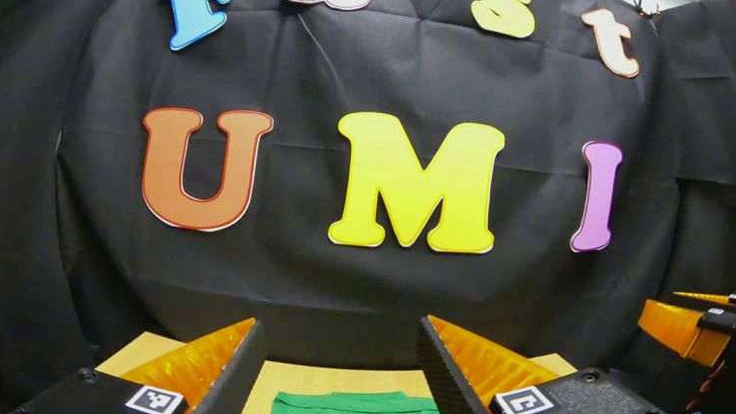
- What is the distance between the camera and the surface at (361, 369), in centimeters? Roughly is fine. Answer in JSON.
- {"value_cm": 65}
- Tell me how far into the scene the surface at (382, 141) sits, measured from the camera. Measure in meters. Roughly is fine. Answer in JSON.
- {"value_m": 0.61}
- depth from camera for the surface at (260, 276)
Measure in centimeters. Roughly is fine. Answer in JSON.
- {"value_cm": 62}
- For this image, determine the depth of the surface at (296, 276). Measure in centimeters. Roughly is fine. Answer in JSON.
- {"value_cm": 62}
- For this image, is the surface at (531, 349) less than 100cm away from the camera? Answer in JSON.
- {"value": true}
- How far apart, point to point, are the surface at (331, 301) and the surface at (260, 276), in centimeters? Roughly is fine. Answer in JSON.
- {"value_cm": 16}
